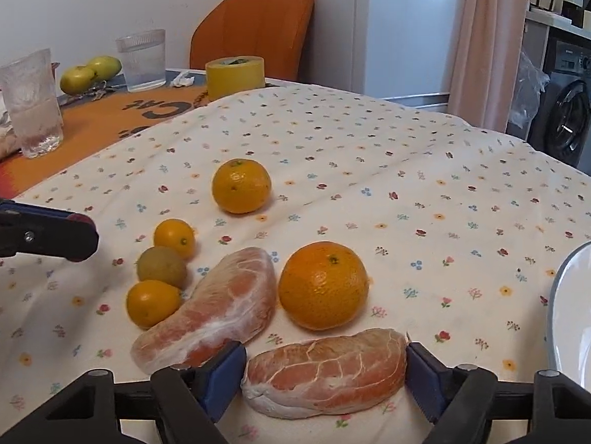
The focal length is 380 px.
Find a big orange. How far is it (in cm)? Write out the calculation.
Location: (325, 281)
Endpoints: (280, 299), (365, 271)
Size in the image = sqrt((365 - 280)^2 + (299 - 271)^2) = 89 px
Actual size ≈ 4.2 cm
Distance from the camera = focal length * actual size / size in the image = 380 * 4.2 / 89 = 17.9 cm
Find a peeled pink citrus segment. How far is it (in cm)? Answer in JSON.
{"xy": [336, 373], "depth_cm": 12.7}
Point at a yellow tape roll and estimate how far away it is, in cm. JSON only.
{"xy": [243, 72], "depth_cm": 44.0}
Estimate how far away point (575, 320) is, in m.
0.158
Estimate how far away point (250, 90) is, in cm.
45.8
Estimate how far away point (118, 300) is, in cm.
18.9
